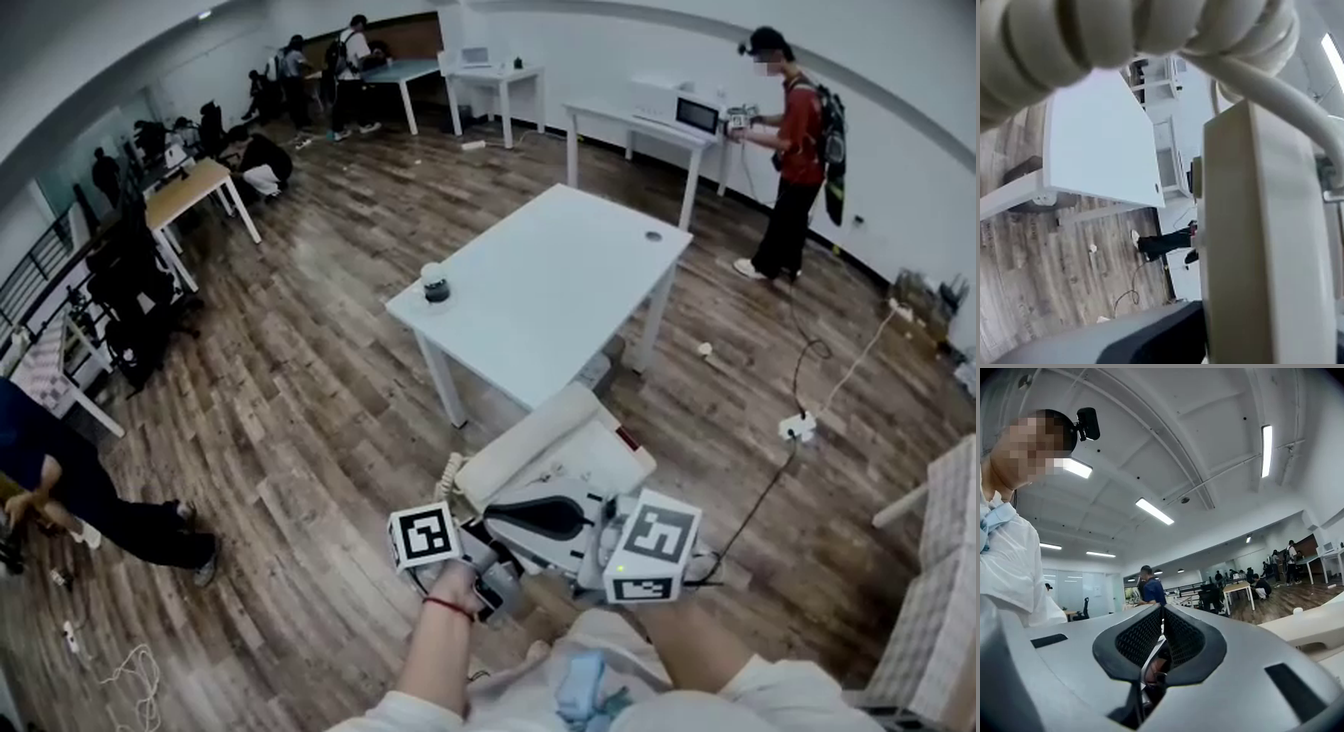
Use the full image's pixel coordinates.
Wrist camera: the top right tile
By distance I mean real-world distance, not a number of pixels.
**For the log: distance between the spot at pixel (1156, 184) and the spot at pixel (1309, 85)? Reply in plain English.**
A straight line from the spot at pixel (1156, 184) to the spot at pixel (1309, 85) would be 3.31 meters long.

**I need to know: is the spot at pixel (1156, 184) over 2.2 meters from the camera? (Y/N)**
N

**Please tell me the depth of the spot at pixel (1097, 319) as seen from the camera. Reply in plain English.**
The z-distance from the camera to the spot at pixel (1097, 319) is 1.31 meters.

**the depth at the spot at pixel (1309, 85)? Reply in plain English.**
The spot at pixel (1309, 85) sits 2.52 meters from the camera.

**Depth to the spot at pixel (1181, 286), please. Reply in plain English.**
From the viewpoint of this photo, the spot at pixel (1181, 286) is 2.88 meters away.

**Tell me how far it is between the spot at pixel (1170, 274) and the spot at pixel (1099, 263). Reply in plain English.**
The 3D distance between the spot at pixel (1170, 274) and the spot at pixel (1099, 263) comes to 1.70 meters.

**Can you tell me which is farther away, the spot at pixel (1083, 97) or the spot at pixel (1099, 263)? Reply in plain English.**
Comparing the spot at pixel (1083, 97) with the spot at pixel (1099, 263), the object at greater depth is the spot at pixel (1099, 263).

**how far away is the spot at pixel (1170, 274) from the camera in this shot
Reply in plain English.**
The spot at pixel (1170, 274) lies at roughly 2.96 meters from the camera.

